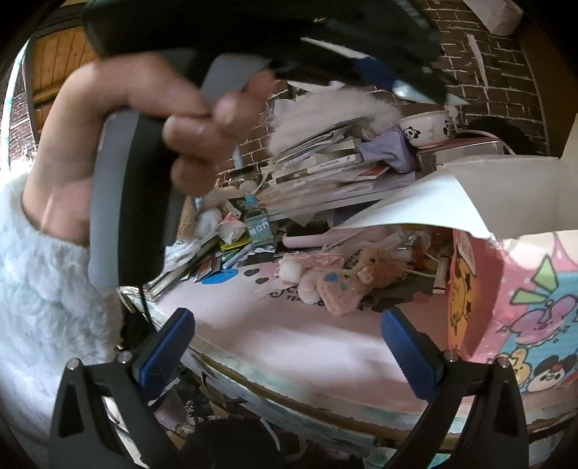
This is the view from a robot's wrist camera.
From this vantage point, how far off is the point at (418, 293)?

Roughly 22.3 cm

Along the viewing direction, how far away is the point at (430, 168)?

Roughly 29.4 cm

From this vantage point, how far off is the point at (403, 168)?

Roughly 37.1 cm

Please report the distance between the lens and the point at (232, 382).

Roughly 21.9 cm

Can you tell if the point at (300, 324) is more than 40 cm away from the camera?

No

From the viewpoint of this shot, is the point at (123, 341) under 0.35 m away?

No

